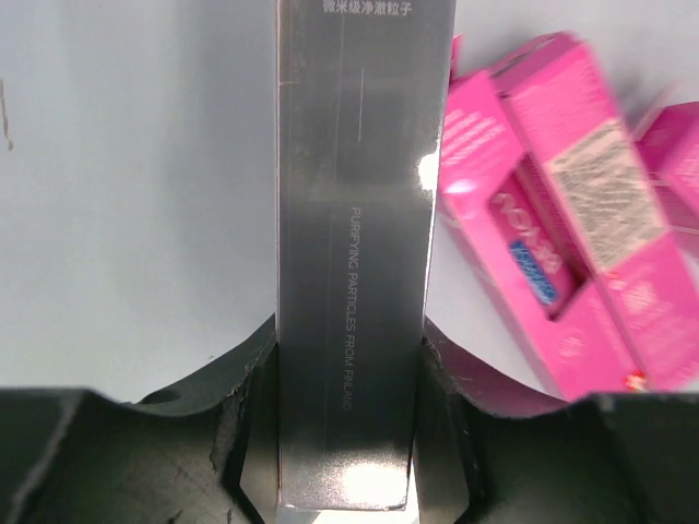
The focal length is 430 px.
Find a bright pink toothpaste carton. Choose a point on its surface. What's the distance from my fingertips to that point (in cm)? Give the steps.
Where the fingertips would meet: at (348, 316), depth ~ 14.9 cm
Bright pink toothpaste carton: at (588, 179), depth ~ 16.4 cm
Ahead = object depth - fingertip depth = 16.4 - 14.9 = 1.5 cm
Right of the fingertips ~ 9.3 cm
Down from the fingertips ~ -5.1 cm
Distance = sqrt(ahead**2 + right**2 + down**2) = sqrt(1.5**2 + 9.3**2 + (-5.1)**2) = 10.7 cm
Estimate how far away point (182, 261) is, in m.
0.18
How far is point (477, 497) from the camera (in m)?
0.07
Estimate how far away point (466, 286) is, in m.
0.20
